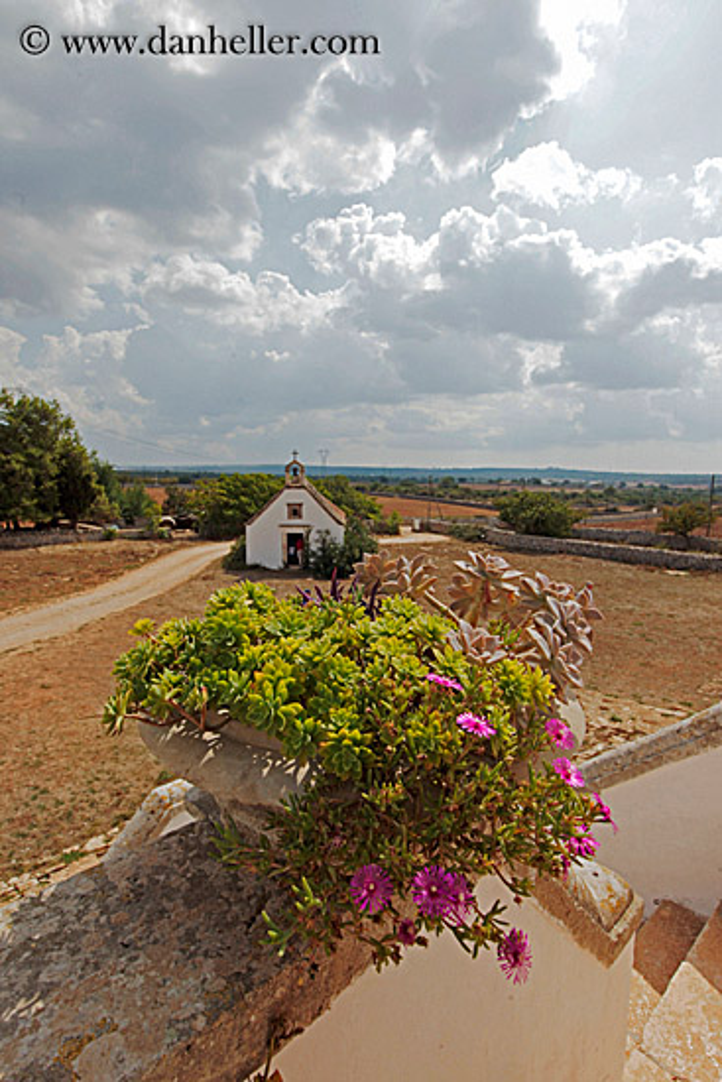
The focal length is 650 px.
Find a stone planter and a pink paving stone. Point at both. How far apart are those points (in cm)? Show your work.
Stone planter: pixel (256, 762), depth ~ 89.2 cm
Pink paving stone: pixel (665, 943), depth ~ 181.7 cm
Gap in the image plane ~ 128.4 cm
Depth gap = 181.7 - 89.2 = 92.5 cm
Straight-line distance = sqrt(gap in the image plane**2 + depth gap**2) = sqrt(128.4**2 + 92.5**2) = 158.2 cm
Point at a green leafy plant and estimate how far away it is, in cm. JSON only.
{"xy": [392, 742], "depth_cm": 88.3}
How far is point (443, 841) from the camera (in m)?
0.88
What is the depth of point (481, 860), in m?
0.88
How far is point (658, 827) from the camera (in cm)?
206.1
